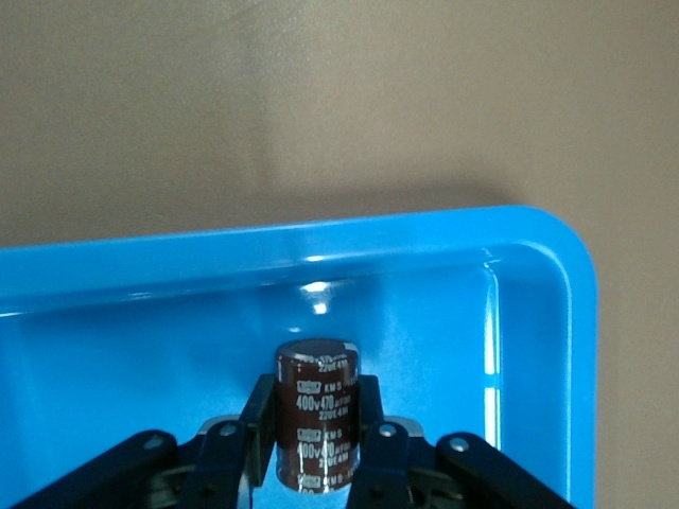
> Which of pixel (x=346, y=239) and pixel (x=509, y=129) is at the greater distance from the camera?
Pixel (x=509, y=129)
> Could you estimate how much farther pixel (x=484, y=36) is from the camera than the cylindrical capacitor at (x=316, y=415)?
Approx. 3.1 cm
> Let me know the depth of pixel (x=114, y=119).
Approx. 14.2 cm
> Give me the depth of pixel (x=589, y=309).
Approx. 15.4 cm
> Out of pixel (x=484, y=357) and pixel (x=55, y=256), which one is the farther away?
Pixel (x=484, y=357)
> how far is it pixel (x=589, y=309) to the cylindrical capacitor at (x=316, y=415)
Approx. 10.8 cm
